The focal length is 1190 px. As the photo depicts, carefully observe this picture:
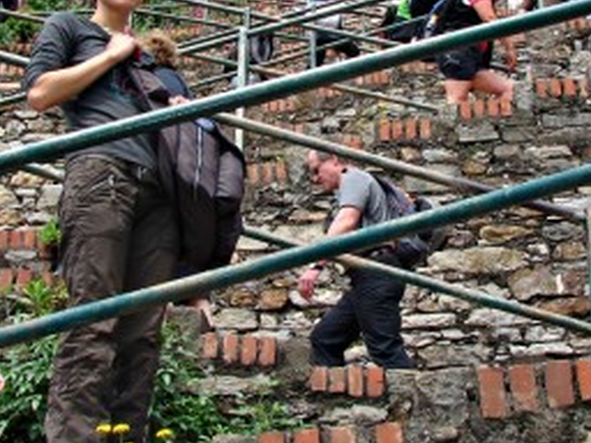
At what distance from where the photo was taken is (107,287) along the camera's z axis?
10.5 feet

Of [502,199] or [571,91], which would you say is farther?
[571,91]

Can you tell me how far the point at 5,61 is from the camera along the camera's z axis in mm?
5065

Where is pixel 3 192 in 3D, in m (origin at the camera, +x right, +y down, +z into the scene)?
(-1.77, -0.18, 7.28)

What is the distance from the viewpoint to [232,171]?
137 inches

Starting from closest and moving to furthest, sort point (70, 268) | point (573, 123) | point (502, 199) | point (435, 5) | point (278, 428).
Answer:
point (502, 199)
point (70, 268)
point (278, 428)
point (573, 123)
point (435, 5)

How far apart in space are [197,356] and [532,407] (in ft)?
6.72

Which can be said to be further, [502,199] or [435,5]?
[435,5]

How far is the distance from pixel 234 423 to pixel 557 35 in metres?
6.20

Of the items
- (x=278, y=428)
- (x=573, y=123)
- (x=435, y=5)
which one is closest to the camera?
(x=278, y=428)

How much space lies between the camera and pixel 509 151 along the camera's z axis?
6.76 metres

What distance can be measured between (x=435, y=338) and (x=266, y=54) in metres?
4.93

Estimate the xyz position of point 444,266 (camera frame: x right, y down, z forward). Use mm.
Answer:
(743, 221, 5996)

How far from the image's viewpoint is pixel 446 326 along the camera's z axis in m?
5.73

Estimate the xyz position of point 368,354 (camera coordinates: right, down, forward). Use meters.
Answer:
(0.33, 0.59, 5.47)

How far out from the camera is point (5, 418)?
169 inches

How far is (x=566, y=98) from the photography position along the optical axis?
22.5 ft

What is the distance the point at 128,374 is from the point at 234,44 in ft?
23.8

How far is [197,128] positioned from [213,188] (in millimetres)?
206

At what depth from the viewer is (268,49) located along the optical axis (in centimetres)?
1011

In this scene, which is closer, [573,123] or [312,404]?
[312,404]

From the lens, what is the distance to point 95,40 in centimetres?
360

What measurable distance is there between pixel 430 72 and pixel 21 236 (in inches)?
167
